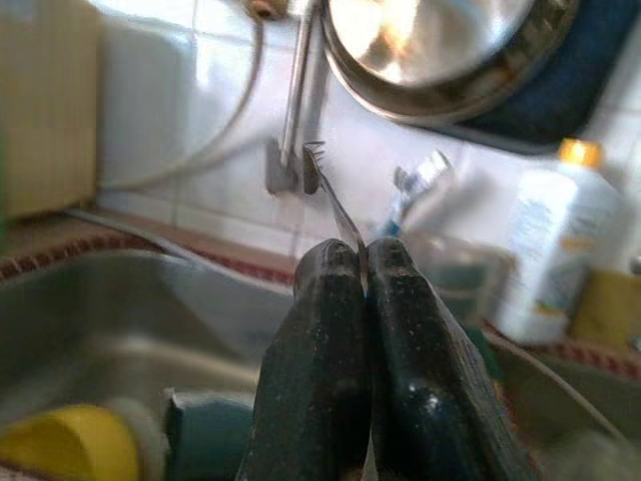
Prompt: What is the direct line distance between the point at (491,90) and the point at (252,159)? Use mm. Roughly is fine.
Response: 304 mm

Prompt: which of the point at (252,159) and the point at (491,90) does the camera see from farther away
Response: the point at (252,159)

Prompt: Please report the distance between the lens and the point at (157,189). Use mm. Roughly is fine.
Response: 589 mm

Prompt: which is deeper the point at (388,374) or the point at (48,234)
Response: the point at (48,234)

